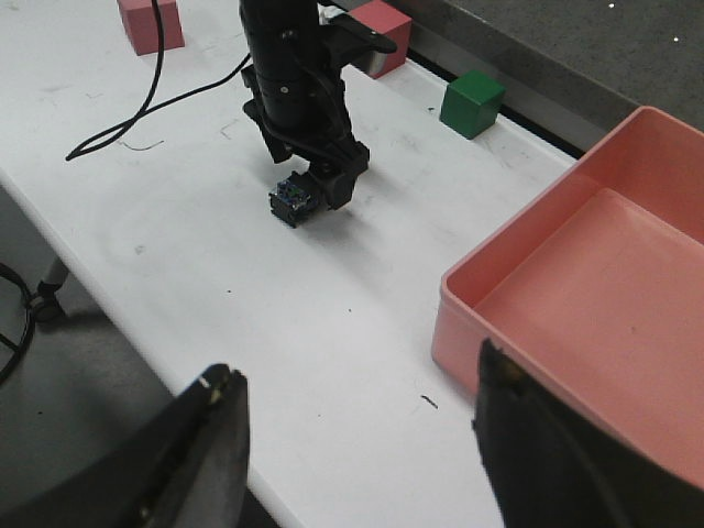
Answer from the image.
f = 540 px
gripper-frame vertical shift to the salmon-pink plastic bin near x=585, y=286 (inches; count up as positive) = -5.3
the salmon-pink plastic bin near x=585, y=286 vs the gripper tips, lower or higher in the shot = higher
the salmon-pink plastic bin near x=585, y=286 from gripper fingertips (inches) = 17.3
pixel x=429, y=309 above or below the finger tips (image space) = above
